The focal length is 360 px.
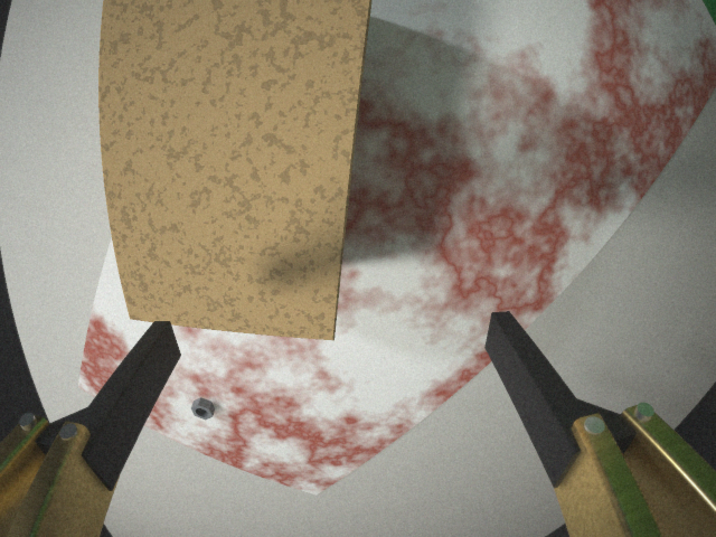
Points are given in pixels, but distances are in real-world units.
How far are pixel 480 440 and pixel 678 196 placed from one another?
0.267m

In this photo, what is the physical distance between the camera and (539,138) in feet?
0.562

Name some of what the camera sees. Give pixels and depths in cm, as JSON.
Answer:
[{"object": "box", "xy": [231, 158], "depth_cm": 10.9}, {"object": "nut", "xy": [203, 412], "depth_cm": 25.5}]

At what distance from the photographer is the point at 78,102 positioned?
0.482 ft

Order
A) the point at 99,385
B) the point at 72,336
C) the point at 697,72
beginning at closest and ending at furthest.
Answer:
the point at 697,72, the point at 72,336, the point at 99,385

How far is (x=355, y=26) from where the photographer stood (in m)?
0.091

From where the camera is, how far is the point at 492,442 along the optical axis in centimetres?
30.1

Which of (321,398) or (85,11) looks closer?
(85,11)

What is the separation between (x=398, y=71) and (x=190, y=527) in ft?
1.945

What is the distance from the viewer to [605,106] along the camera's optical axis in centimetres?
16.1

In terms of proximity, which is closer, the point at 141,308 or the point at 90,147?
the point at 141,308

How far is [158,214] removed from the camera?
4.56 inches

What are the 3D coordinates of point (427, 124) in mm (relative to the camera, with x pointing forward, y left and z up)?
(168, -35, 71)

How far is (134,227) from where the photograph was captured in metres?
0.117

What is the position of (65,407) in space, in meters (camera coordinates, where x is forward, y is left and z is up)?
(0.266, 0.299, -0.142)

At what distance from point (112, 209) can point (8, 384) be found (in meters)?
2.336

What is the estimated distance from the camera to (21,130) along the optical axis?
14.7 cm

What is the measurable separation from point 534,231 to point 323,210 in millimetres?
140
